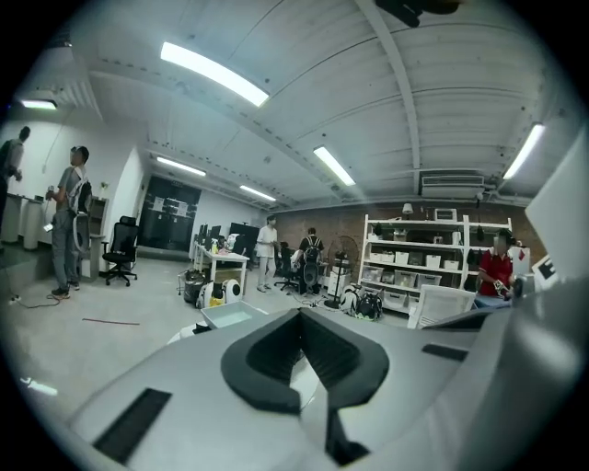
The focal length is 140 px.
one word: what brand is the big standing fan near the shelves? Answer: Unknown
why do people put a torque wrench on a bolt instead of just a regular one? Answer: It lets you tighten the bolt to a set torque so it's neither too loose nor overtightened.
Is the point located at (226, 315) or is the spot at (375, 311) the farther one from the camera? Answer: It would be the spot at (375, 311).
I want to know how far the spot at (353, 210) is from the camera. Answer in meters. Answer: 3.47 m, roughly.
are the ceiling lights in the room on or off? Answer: They're on, showing as bright white strips across the ceiling.
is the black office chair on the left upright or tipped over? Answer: upright
